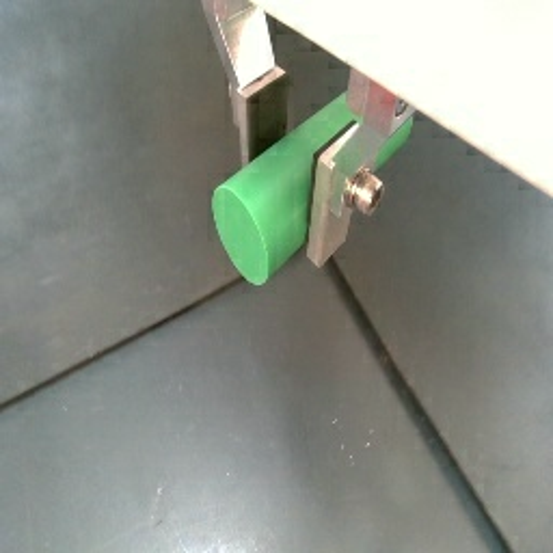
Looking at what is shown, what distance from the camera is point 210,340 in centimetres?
26.4

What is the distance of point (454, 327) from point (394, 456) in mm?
76

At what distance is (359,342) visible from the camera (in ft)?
0.86

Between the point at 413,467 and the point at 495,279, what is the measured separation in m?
0.10

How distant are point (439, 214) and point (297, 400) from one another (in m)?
0.14

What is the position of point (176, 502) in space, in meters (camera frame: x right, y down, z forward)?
(-0.060, 0.106, 0.213)

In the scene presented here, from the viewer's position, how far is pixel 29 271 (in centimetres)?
22.9

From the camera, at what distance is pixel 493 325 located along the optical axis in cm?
20.8

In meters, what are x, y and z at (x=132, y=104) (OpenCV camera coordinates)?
(-0.096, -0.092, 0.236)

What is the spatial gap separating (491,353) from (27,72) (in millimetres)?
322

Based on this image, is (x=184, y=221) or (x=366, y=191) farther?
(x=184, y=221)

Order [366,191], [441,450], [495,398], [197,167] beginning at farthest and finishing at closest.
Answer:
1. [197,167]
2. [441,450]
3. [495,398]
4. [366,191]

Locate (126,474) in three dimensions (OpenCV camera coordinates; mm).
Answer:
(-94, 96, 221)

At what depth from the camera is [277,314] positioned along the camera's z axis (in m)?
0.27

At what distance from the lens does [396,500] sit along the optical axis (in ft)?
0.70

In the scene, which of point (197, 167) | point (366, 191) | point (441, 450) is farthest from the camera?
point (197, 167)

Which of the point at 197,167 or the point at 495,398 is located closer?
the point at 495,398

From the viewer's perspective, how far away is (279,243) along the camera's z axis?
0.440ft

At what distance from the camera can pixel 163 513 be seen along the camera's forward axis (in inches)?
8.28

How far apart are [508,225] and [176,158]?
22.6 cm

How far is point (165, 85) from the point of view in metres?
0.24

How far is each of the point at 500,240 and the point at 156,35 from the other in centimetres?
25.1
